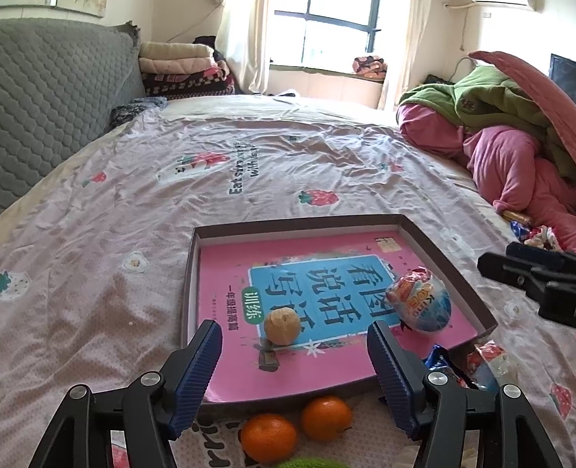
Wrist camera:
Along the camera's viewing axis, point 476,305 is 24.4 centimeters out.
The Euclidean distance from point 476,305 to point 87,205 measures 60.9 centimeters.
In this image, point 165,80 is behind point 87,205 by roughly 106.9 centimeters.
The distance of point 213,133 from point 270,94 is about 184.2 centimeters.
